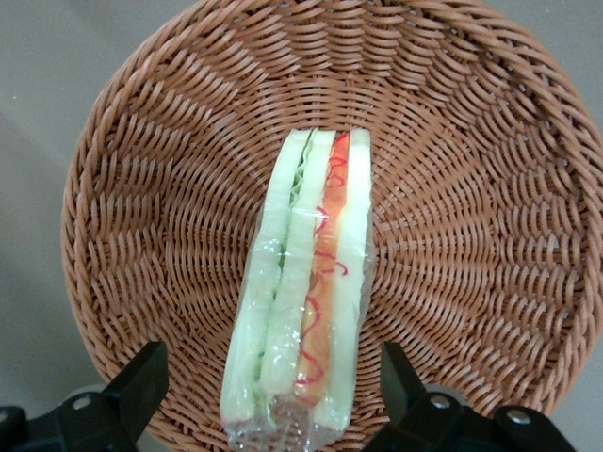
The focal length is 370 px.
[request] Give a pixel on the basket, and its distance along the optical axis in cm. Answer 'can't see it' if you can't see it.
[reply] x=123, y=207, 22 centimetres
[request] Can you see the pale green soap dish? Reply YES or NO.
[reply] NO.
